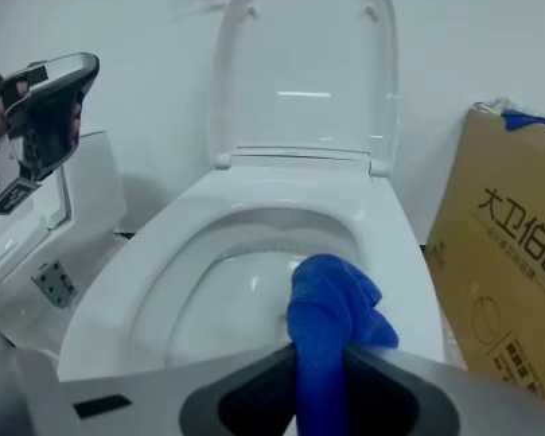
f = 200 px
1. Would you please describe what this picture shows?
A gripper holds a blue cloth over an open white toilet, with a cardboard box on the right and part of another gripping device on the left.
2. How far from the camera would you say the point at (327, 300) is (cm)?
9.6
3. What's the range from the camera to the seat at (401, 240) (cm)?
19.5
4. What's the z-distance of the surface at (388, 104) from the camera (cm)?
34.8
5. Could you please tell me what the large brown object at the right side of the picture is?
A cardboard box
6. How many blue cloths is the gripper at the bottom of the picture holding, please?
It is holding one blue cloth.
